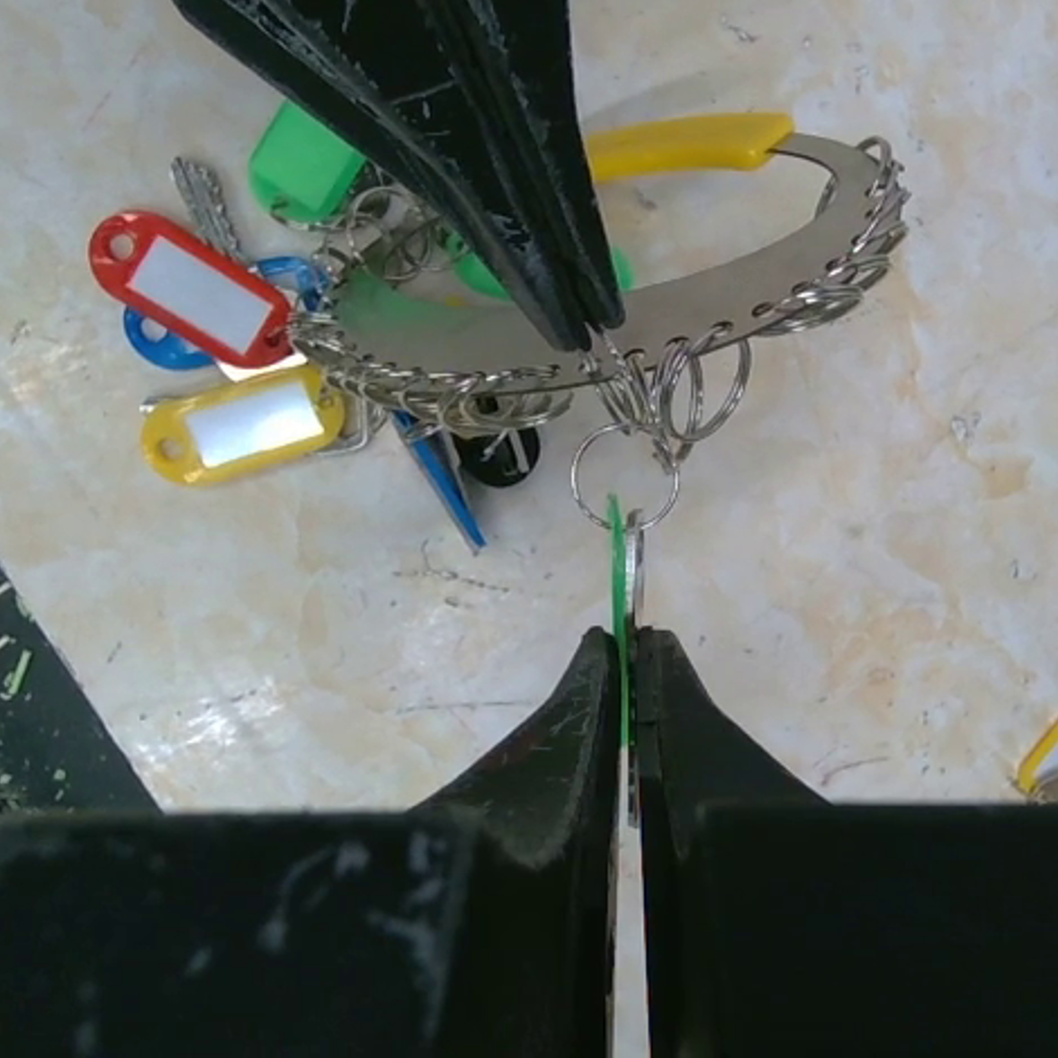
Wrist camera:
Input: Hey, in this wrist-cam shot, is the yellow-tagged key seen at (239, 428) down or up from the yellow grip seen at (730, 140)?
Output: Down.
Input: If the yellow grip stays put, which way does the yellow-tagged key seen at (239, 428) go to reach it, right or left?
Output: Right.
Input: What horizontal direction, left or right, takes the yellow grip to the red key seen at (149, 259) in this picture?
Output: Left.
